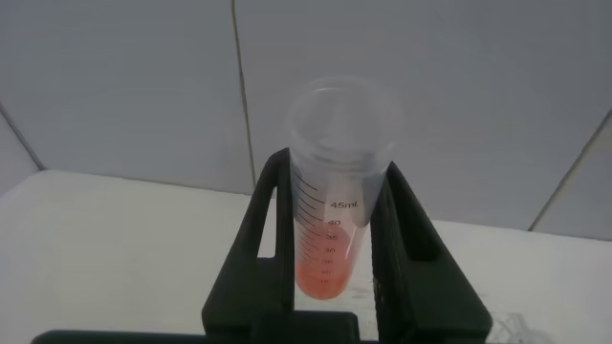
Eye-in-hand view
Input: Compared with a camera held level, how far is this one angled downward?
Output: 39°
